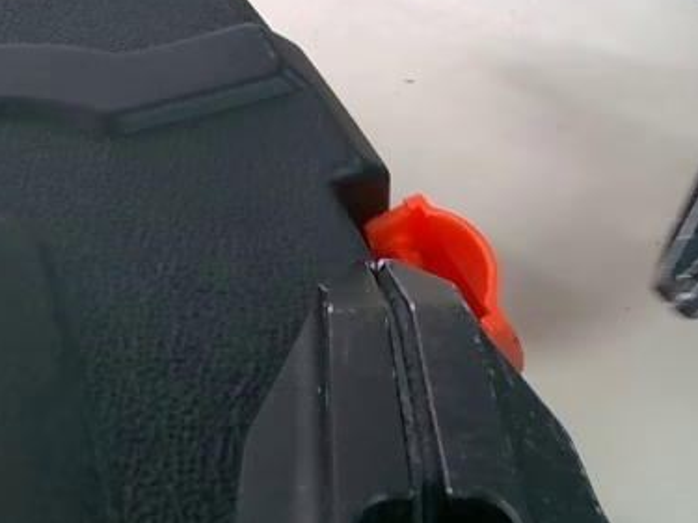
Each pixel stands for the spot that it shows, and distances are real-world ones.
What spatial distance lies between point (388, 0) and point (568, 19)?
60 millimetres

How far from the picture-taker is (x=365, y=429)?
63 mm

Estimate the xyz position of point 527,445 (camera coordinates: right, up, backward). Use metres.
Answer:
(0.015, -0.016, -0.065)

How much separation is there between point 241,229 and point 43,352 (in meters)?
0.033

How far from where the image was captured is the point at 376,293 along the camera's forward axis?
0.268ft

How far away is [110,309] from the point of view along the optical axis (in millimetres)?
101

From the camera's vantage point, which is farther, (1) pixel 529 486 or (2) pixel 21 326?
(2) pixel 21 326

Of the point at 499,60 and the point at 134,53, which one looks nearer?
the point at 134,53

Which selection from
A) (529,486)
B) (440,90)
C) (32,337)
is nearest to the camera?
(529,486)

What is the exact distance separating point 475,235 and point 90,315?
0.056 metres

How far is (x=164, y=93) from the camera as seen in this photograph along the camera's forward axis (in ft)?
0.413

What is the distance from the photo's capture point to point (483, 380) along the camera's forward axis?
0.069 m

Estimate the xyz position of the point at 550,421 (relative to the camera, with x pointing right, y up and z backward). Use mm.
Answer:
(18, -15, -68)

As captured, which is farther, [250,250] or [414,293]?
[250,250]

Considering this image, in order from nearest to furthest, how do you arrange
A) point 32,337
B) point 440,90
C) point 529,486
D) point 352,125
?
1. point 529,486
2. point 32,337
3. point 352,125
4. point 440,90

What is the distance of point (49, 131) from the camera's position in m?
0.121

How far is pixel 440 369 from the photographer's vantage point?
69mm

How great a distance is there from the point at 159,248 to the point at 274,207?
0.74 inches

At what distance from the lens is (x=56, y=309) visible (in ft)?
0.327

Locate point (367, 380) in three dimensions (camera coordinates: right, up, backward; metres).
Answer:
(0.002, -0.011, -0.067)

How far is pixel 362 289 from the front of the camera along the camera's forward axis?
0.083 m
